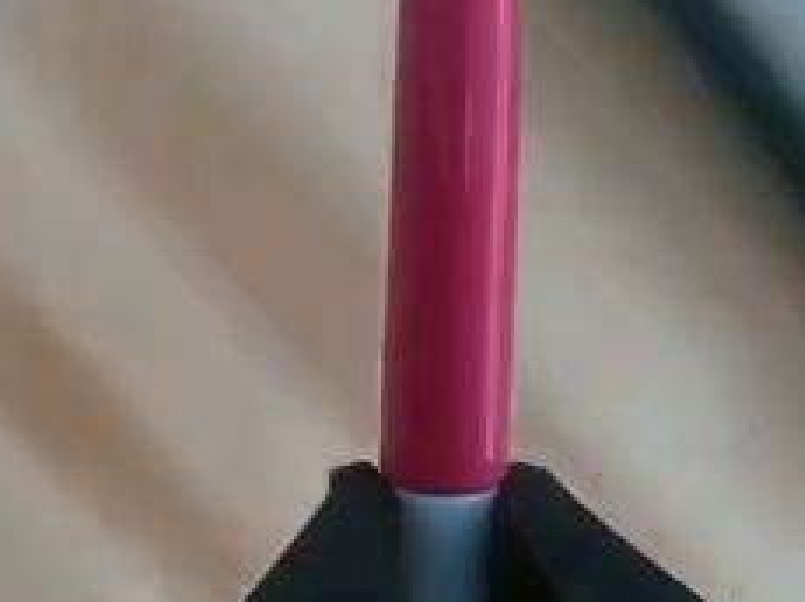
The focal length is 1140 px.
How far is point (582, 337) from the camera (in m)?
0.227
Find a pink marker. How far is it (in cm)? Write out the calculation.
Location: (456, 120)
Opposite edges: (382, 444), (508, 447)
Span in pixels = √((508 − 382)² + (447 − 444)²) = 126 px
Physical span ≈ 1.1 cm
Depth = focal length × physical span ÷ span in pixels = 1140 × 1.1 ÷ 126 = 10.0 cm
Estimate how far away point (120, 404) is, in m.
0.201
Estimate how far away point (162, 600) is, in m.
0.204
